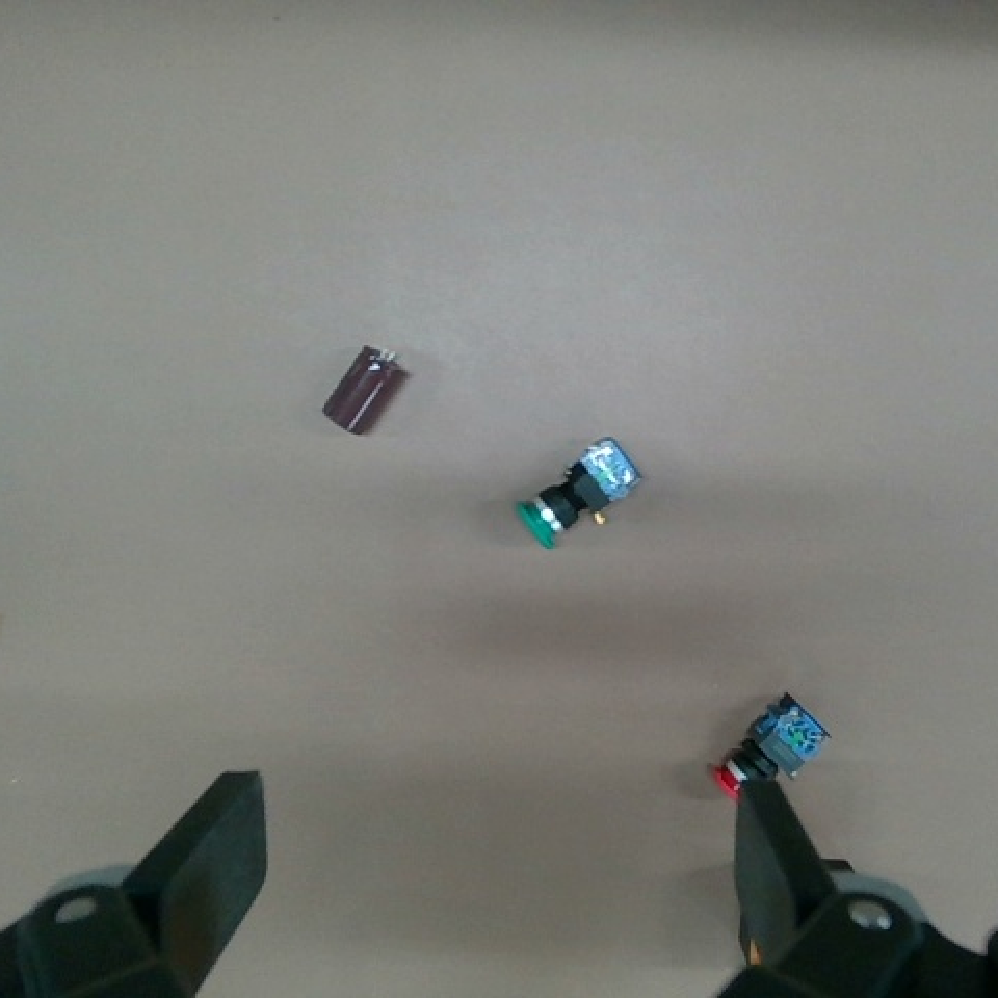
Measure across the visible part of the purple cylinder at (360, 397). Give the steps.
Actual size ≈ 5.6 cm
Opposite edges: (341, 427), (390, 353)
Apparent size = √((390 - 341)² + (427 - 353)²) = 89 px
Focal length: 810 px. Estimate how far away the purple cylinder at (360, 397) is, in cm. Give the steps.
Depth = focal length × actual size / apparent size = 810 × 5.6 / 89 = 51.0 cm
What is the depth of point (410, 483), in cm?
53.6
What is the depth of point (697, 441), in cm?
53.2
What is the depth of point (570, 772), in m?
0.57
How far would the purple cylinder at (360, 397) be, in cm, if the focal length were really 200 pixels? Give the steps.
Depth = focal length × actual size / apparent size = 200 × 5.6 / 89 = 12.6 cm
